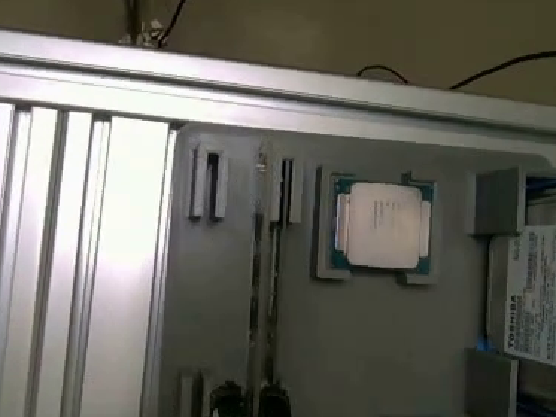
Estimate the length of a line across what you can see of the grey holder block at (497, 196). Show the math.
Physical span ≈ 3.2 cm
Edge pixels: (497, 170), (497, 234)
Span in the image = 234 - 170 = 64 px
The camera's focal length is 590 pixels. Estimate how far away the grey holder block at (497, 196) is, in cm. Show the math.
Depth = focal length · physical span / span in the image = 590 · 3.2 / 64 = 29.5 cm
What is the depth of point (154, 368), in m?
0.298
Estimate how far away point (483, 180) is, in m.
0.300
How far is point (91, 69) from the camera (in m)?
0.302
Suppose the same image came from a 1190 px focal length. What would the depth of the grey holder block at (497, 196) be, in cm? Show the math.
Depth = focal length · physical span / span in the image = 1190 · 3.2 / 64 = 59.5 cm
